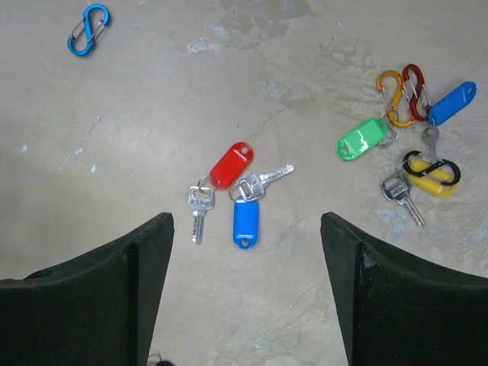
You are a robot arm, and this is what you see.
Seen from the wrist camera, if the arm fetches the orange clip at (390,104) and brings it back to the gripper's starting point, is the trip out a move to the left?
no
Shifting the gripper to the camera's left: is that moving closer to the green tag at (371,131)?
no
If this photo were mirrored horizontally, would the silver key at (200,200) appear to the left or right of the green tag at (371,131)?
right
To approach the silver key at (200,200) from the side facing the orange clip, do I come in from the right or left, in the camera view?
right
